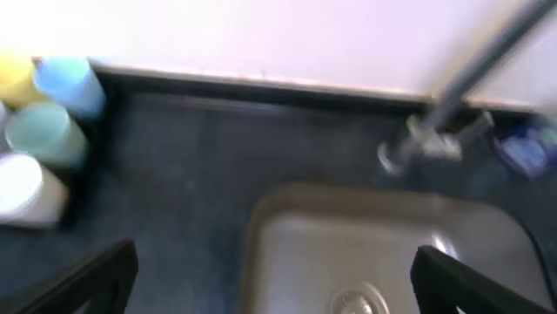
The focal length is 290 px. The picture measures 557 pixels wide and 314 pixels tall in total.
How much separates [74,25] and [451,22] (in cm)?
53.6

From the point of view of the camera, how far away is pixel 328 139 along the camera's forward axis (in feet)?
1.60

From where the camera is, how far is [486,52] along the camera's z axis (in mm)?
258

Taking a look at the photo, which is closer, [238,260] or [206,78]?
[238,260]

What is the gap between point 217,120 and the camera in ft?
1.62

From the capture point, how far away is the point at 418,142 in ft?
1.30

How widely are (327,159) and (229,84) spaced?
20.8cm

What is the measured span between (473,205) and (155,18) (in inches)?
22.26

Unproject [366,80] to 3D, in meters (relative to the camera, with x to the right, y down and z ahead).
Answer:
(0.150, -0.132, 0.477)

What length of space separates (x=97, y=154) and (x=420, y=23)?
507 mm

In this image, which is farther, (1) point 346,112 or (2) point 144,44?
(1) point 346,112

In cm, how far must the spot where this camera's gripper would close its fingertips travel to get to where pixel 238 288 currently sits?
31.7

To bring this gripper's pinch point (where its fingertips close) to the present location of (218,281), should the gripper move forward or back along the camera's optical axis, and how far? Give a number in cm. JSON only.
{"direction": "forward", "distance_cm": 28.3}

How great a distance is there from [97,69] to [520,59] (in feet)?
2.20

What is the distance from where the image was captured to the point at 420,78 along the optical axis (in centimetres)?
46.2

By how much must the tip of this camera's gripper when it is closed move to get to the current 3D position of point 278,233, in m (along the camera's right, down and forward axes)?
(0.001, 0.079, 0.325)

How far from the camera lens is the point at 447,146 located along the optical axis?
0.42 meters

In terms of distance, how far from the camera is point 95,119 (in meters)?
0.45

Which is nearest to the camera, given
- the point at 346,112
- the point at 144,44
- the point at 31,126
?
the point at 31,126

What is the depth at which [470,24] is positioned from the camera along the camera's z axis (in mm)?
370

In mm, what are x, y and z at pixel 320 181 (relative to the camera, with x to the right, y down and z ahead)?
(69, 35, 453)

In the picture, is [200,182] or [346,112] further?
[346,112]

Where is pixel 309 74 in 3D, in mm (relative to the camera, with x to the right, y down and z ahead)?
(54, -142, 475)

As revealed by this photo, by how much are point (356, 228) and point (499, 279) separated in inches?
8.34

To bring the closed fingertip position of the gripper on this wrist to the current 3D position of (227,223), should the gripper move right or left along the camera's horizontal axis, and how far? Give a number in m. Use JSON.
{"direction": "left", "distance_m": 0.073}

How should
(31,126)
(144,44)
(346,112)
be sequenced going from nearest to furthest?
(31,126) < (144,44) < (346,112)

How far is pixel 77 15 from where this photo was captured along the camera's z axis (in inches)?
16.11
